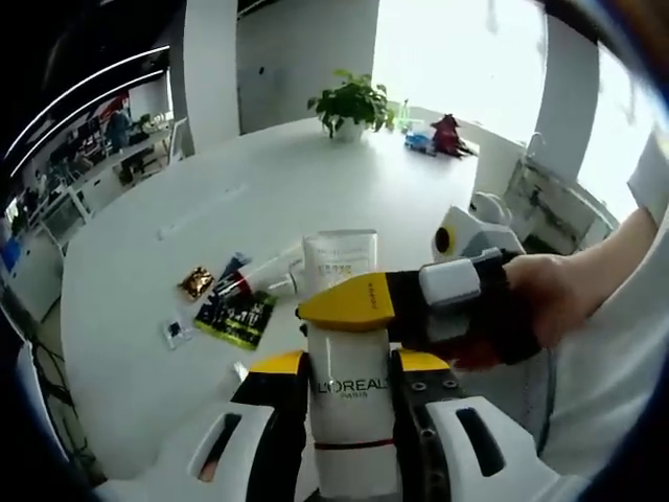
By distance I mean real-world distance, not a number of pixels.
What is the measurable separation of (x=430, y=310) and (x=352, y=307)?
0.04 meters

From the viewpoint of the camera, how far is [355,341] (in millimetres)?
103

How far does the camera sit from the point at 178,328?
274 mm

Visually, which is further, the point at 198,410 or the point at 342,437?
the point at 198,410

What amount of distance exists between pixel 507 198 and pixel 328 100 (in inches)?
81.35

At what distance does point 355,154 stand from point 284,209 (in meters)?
0.47

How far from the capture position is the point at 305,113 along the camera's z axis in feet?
8.56

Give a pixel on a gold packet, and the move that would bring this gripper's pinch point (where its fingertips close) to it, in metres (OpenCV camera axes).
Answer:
(194,281), offset (-0.265, 0.007, 0.221)

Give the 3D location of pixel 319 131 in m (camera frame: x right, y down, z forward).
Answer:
(-0.113, -0.669, 1.110)

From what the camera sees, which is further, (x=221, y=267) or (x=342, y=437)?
(x=221, y=267)

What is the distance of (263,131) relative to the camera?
1.14m

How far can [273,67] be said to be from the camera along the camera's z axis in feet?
7.41

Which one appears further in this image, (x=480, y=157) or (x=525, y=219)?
(x=480, y=157)

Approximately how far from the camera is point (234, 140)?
1.00 m

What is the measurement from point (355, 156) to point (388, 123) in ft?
1.13

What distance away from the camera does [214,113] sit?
209.8cm

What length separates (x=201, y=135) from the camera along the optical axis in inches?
83.38

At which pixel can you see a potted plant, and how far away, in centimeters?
[352, 103], 80.0 centimeters

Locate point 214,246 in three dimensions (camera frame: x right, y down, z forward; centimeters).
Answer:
(-26.3, -1.0, 41.7)

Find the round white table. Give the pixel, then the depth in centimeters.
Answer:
(262, 189), 58.9 centimeters
